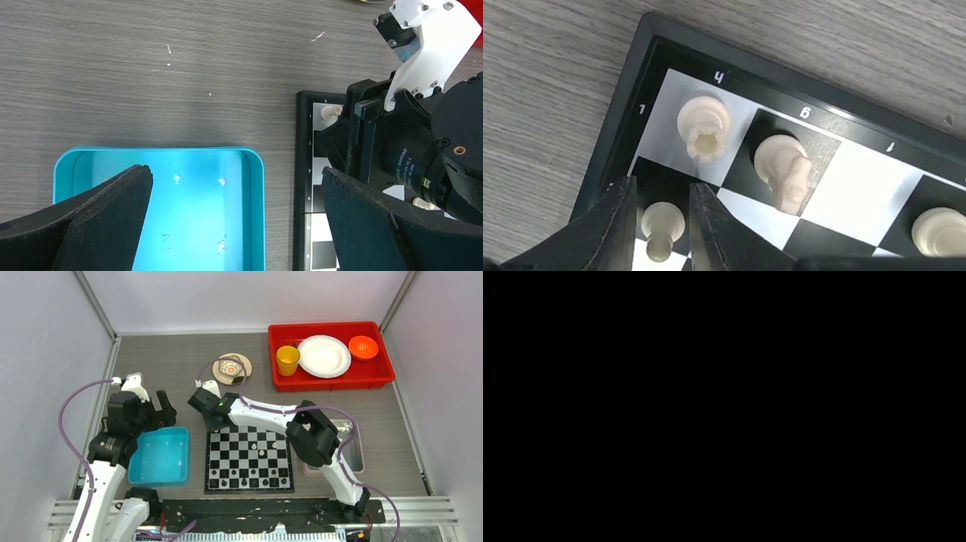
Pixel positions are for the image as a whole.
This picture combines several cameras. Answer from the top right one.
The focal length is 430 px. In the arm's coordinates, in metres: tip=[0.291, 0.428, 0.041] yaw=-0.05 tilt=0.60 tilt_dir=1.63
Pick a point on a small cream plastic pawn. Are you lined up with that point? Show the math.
Small cream plastic pawn: pixel (659, 230)
Going straight down, the gripper lands at: (662, 185)
Offset right in the picture ≈ 0.000 m
Offset up in the picture ≈ -0.012 m
Picture right, in the arm's axes = (cos(yaw), sin(yaw)) = (cos(-0.05), sin(-0.05)) = (0.999, -0.050)
Picture up, in the arm's axes = (-sin(yaw), cos(yaw)) = (0.050, 0.999)
Move = offset right * picture right + offset up * picture up = 0.000 * (0.999, -0.050) + (-0.012) * (0.050, 0.999) = (-0.001, -0.012) m
New position = tip + move = (0.291, 0.428) + (-0.001, -0.012) = (0.290, 0.416) m
Distance to move = sqrt((-0.001)^2 + (-0.012)^2) = 0.012 m
Lined up (within 0.02 m)? 0.012 < 0.02, so yes
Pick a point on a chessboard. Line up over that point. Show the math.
Chessboard: pixel (631, 91)
Going straight down, the gripper lands at: (662, 185)
Offset right in the picture ≈ -0.011 m
Offset up in the picture ≈ 0.034 m
Picture right, in the arm's axes = (cos(yaw), sin(yaw)) = (cos(-0.05), sin(-0.05)) = (0.999, -0.050)
Picture up, in the arm's axes = (-sin(yaw), cos(yaw)) = (0.050, 0.999)
Move = offset right * picture right + offset up * picture up = -0.011 * (0.999, -0.050) + 0.034 * (0.050, 0.999) = (-0.009, 0.035) m
New position = tip + move = (0.291, 0.428) + (-0.009, 0.035) = (0.282, 0.463) m
Distance to move = sqrt((-0.009)^2 + 0.035^2) = 0.036 m
Already lined up (within 0.02 m)? 0.036 >= 0.02, so no
